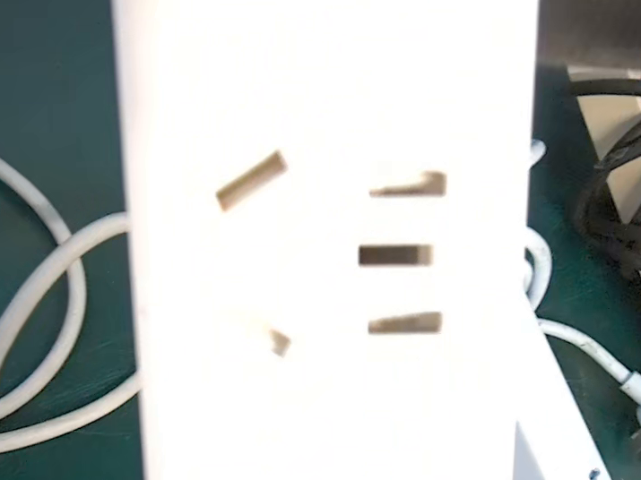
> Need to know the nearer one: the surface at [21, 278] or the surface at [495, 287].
the surface at [495, 287]
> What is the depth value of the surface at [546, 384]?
~0.276 m
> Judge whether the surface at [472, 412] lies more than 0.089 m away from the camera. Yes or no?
no
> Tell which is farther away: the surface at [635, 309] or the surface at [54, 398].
the surface at [635, 309]
